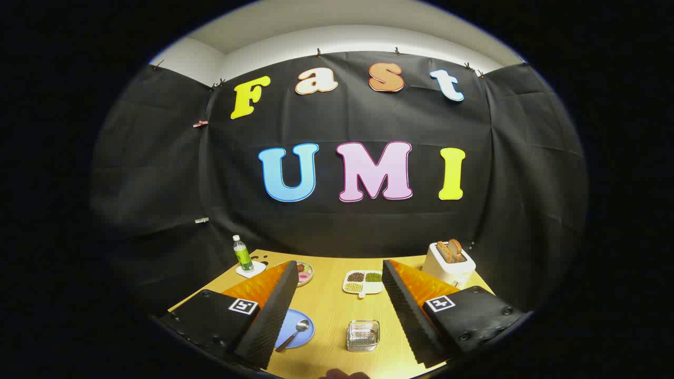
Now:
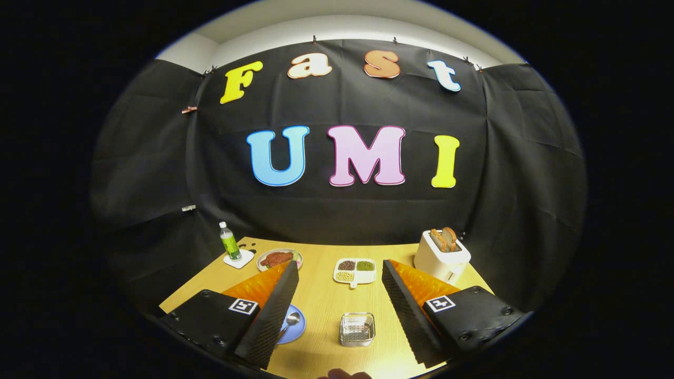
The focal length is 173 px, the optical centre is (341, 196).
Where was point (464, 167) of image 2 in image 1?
[471, 177]
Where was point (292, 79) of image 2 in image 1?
[300, 95]
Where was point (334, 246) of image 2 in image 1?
[344, 258]
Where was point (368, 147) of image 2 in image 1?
[376, 163]
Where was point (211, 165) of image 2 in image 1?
[224, 179]
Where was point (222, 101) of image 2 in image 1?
[232, 116]
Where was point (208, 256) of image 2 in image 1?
[220, 266]
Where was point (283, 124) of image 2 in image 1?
[293, 141]
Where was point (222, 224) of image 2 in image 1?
[235, 237]
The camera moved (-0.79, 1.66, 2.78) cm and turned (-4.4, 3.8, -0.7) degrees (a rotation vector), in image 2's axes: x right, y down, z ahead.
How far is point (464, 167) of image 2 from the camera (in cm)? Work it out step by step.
Same point in image 1: (471, 177)
Lens distortion: too large to triangulate
Depth by eye ≈ 69.7 cm
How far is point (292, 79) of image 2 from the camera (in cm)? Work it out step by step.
Same point in image 1: (300, 95)
Lens distortion: too large to triangulate
Depth by eye ≈ 62.5 cm
